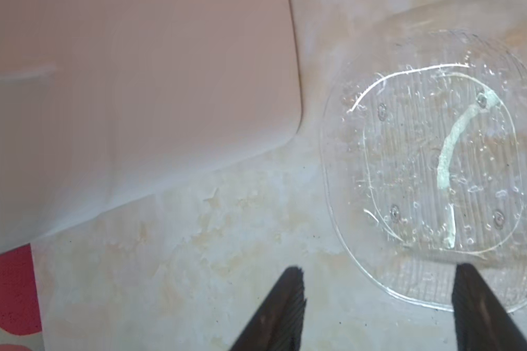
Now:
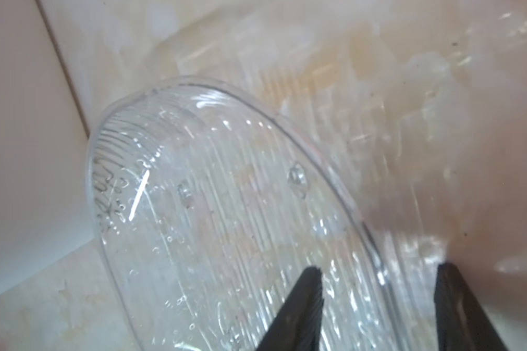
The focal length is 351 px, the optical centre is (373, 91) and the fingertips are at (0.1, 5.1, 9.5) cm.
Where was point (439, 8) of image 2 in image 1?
out of view
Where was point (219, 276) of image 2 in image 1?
[395, 169]
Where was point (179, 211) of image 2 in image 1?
[372, 124]
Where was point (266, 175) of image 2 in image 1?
[458, 97]
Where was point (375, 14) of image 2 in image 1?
out of view
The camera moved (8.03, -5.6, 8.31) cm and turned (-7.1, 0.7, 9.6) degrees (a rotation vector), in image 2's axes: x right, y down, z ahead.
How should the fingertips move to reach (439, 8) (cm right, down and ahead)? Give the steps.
Match in image 1: out of view, so can't triangulate
Depth ~ 7.9 cm
Right of the camera ~ 1.5 cm
Down from the camera ~ -1.7 cm
From the fingertips = (right, down, depth) - fingertips = (1.5, -1.7, 7.9) - (0.1, 5.1, 9.5) = (1.4, -6.8, -1.6) cm
Would the fingertips close on that exact spot? no
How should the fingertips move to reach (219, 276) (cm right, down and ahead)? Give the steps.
Match in image 1: (395, 169)
Lens distortion: small
Corrected for the turn = (395, 169) rotated by (7.1, -0.7, -9.6) degrees = (399, 120)
Parallax in x = 399 - 219 = 180 px
Pixels from centre = 399 - 373 = 26 px
Depth = (focal length * move right - pixels from centre * move ahead) / parallax = (351 * 8.03 - 26 * 8.31) / 180 = (2818.53 - 216.06) / 180 = 2602.47 / 180 = 14.5 cm
Right of the camera ~ -6.4 cm
Down from the camera ~ 7.1 cm
From the fingertips = (right, down, depth) - fingertips = (-6.4, 7.1, 14.5) - (0.1, 5.1, 9.5) = (-6.5, 2.0, 5.0) cm
Would the fingertips close on that exact spot? no
